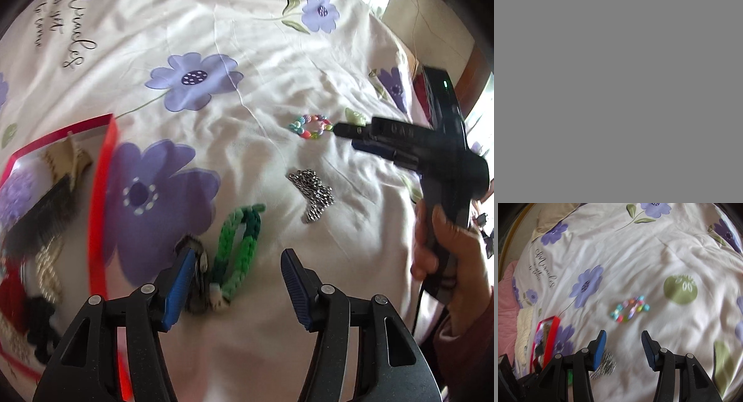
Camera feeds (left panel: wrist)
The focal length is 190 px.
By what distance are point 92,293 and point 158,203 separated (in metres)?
0.104

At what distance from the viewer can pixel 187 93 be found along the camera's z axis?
25.1 cm

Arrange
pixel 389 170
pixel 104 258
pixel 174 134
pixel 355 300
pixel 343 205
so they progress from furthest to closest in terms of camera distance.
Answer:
pixel 389 170, pixel 174 134, pixel 343 205, pixel 104 258, pixel 355 300

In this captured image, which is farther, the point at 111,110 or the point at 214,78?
the point at 214,78

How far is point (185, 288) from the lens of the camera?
0.297 ft

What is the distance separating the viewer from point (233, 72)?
0.907 ft

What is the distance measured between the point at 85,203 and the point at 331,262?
235 mm

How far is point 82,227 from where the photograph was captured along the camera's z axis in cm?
12.7

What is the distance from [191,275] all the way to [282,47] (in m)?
0.498

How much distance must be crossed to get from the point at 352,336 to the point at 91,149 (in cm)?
32.7

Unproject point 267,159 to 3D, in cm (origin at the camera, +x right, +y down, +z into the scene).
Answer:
(2.3, -4.5, 20.9)

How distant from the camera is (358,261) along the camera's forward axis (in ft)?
0.489

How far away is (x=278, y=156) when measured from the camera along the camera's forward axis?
21.5cm

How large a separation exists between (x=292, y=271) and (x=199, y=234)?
95 millimetres

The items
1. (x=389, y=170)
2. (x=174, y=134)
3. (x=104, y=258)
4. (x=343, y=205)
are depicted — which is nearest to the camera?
(x=104, y=258)

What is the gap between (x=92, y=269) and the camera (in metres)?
0.097

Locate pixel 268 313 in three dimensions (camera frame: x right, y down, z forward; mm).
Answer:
(17, 84, 125)

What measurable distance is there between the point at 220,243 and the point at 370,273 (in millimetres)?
140

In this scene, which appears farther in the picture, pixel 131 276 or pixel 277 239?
pixel 277 239

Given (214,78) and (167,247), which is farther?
(214,78)

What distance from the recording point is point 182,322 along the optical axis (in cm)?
12.2

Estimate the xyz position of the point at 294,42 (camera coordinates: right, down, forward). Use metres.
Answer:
(0.131, -0.417, 0.368)

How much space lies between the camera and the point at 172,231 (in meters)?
0.160
